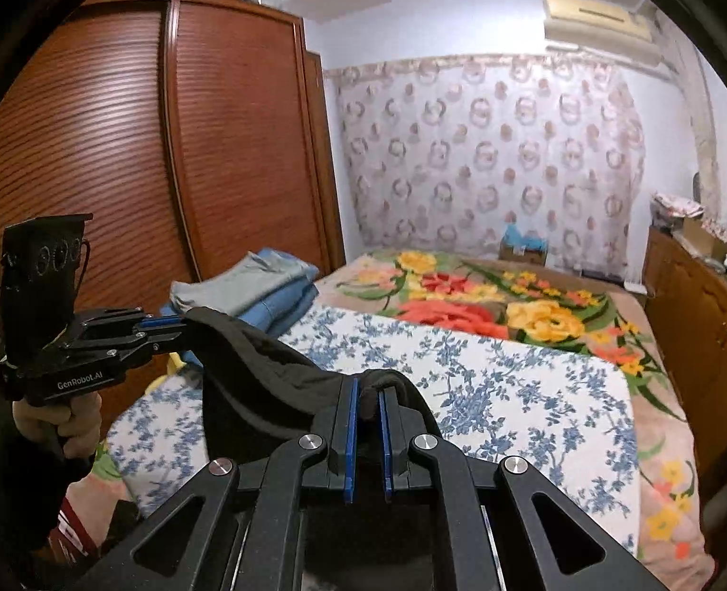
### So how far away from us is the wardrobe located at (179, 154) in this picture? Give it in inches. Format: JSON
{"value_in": 28.6}

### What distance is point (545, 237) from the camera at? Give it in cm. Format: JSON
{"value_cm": 168.0}

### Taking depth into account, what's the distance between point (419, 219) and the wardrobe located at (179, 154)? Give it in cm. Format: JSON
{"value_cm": 157.6}

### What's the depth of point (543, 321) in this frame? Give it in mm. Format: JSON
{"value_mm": 864}

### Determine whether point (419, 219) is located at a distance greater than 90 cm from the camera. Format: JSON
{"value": true}

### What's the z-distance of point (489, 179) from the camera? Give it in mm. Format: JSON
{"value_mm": 1699}

